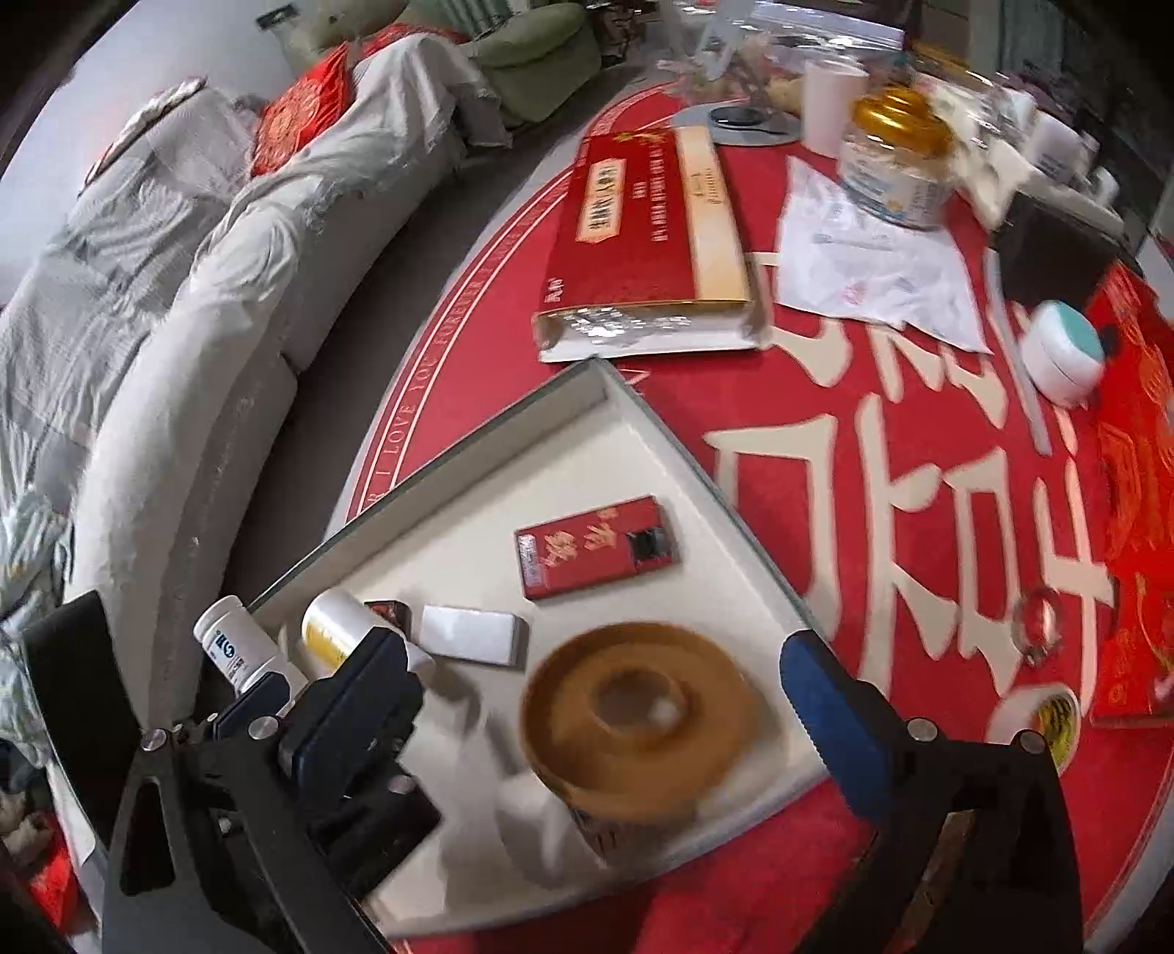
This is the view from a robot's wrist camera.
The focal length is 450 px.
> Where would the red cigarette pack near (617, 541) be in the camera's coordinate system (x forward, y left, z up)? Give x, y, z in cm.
(19.8, -1.1, -1.7)
